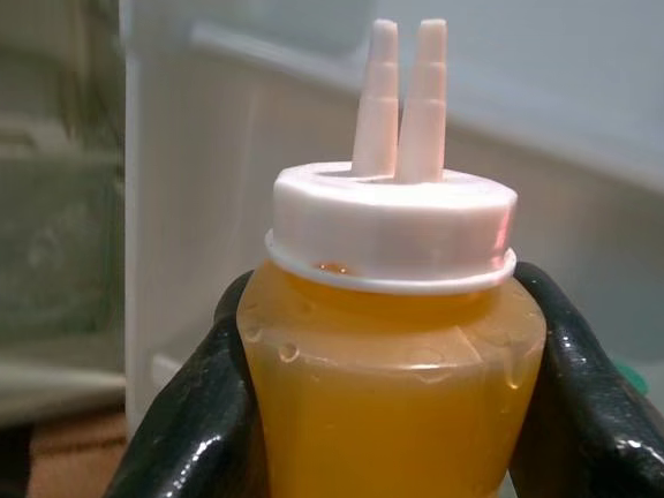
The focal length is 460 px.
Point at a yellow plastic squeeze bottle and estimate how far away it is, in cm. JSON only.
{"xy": [393, 334], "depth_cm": 5.9}
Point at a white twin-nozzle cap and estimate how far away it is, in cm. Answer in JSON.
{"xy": [387, 221], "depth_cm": 5.6}
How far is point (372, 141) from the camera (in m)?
0.065
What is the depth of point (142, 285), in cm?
29.8
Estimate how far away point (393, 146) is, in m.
0.066
